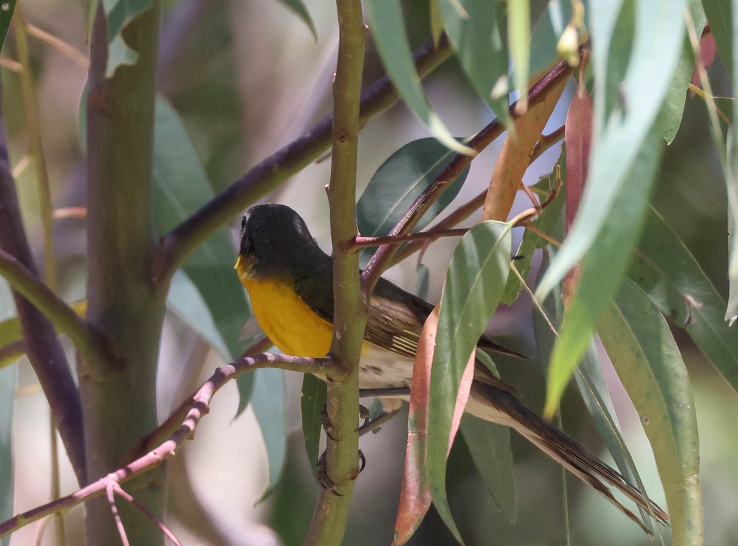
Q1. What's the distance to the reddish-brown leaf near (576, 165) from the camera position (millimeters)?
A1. 420 millimeters

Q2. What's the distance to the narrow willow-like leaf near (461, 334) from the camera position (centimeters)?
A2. 42.2 centimeters

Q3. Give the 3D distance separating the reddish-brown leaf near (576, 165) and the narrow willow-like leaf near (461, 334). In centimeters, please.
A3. 7.0 centimeters

